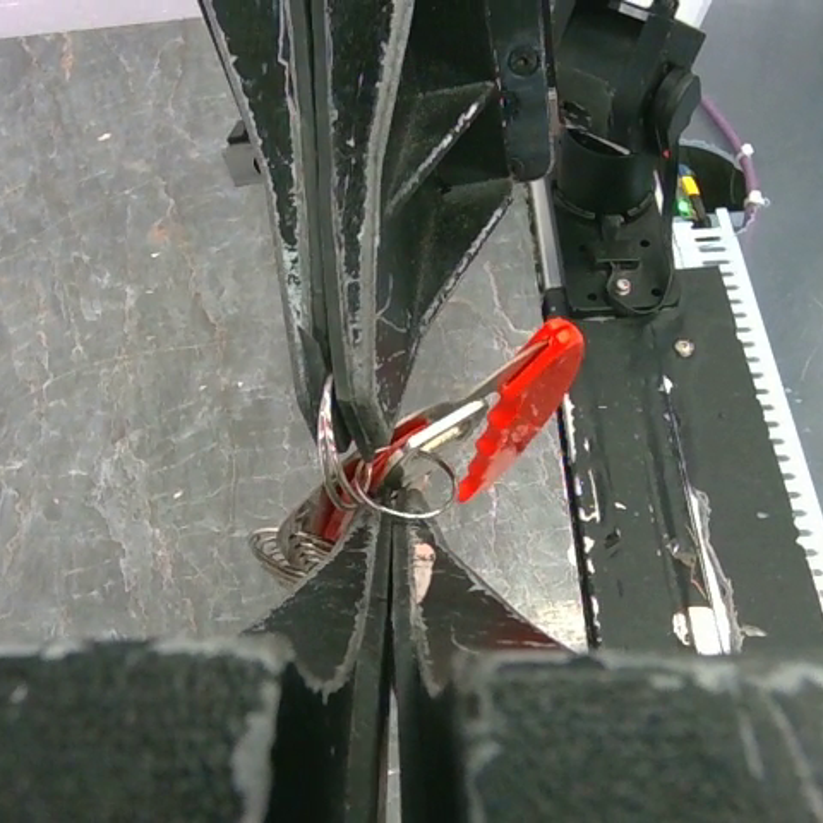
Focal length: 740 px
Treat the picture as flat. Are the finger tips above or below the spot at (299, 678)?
Above.

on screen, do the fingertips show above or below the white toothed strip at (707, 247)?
Below.

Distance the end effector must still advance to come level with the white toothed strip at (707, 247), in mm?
311mm.

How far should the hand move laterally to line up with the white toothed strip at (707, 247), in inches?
Right: 8.0in.

